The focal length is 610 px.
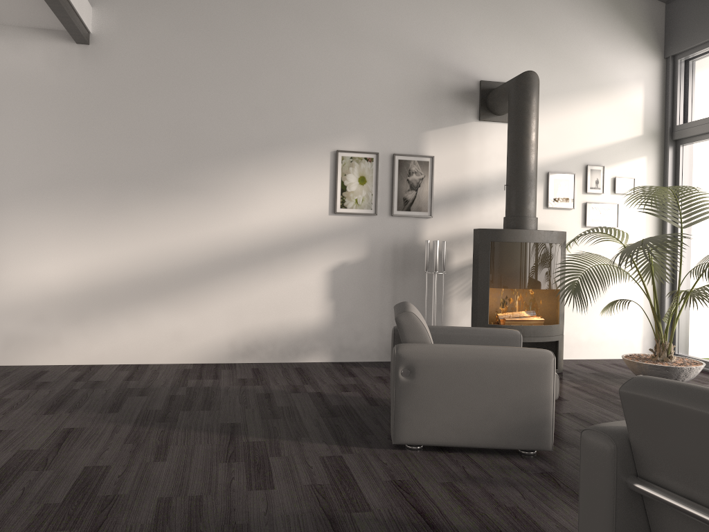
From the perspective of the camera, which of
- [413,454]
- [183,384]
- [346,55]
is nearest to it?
[413,454]

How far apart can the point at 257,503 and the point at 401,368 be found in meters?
1.02

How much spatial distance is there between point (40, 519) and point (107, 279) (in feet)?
10.2

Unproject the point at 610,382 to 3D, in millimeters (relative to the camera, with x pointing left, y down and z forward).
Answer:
(-2090, 1147, 5013)

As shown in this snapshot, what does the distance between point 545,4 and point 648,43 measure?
3.88 ft

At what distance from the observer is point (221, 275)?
5.38m

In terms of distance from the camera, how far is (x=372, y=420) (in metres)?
3.71

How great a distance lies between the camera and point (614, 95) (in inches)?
243

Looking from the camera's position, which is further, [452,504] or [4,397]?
[4,397]

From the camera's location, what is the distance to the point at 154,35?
527cm

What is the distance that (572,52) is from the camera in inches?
239

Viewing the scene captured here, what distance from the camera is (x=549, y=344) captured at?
554 cm

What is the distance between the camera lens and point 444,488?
270 centimetres

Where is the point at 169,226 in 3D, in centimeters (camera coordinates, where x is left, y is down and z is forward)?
(160, -13, 529)

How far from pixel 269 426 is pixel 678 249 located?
4657 millimetres

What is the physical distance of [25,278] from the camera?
505 centimetres

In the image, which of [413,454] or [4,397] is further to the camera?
[4,397]

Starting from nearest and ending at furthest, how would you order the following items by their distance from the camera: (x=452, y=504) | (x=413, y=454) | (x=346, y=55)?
1. (x=452, y=504)
2. (x=413, y=454)
3. (x=346, y=55)

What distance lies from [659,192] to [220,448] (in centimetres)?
409

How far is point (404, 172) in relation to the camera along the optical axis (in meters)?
5.70

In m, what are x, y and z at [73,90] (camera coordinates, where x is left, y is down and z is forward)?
(2.35, -1.27, 5.13)

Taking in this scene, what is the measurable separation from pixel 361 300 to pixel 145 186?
2.14 meters

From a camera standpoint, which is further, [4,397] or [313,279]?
[313,279]
